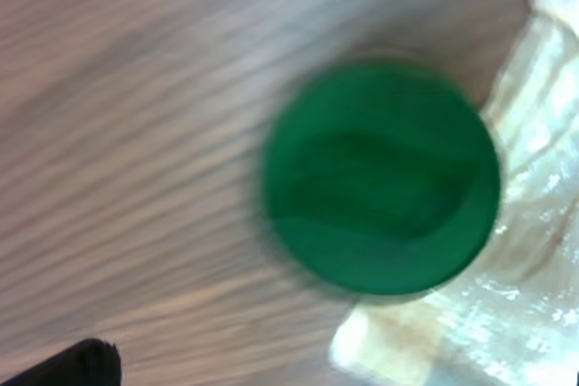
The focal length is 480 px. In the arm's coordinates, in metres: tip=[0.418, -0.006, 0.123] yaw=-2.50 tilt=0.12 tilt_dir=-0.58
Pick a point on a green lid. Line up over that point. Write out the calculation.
Green lid: pixel (383, 170)
Going straight down, the gripper lands at: (357, 269)
Gap right in the image ≈ 0.006 m
Gap up in the image ≈ 0.028 m
Image right, in the arm's axes = (cos(yaw), sin(yaw)) = (cos(-2.50), sin(-2.50)) = (-0.801, -0.598)
Image up, in the arm's axes = (-sin(yaw), cos(yaw)) = (0.598, -0.801)
Move = gap right × image right + gap up × image up = 0.006 × (-0.801, -0.598) + 0.028 × (0.598, -0.801) = (0.012, -0.026) m
New position = tip + move = (0.418, -0.006) + (0.012, -0.026) = (0.430, -0.032) m
Length of the move = √(0.012² + (-0.026)²) = 0.029 m
Lined up before the move (within 0.02 m)? 0.029 ≥ 0.02, so no
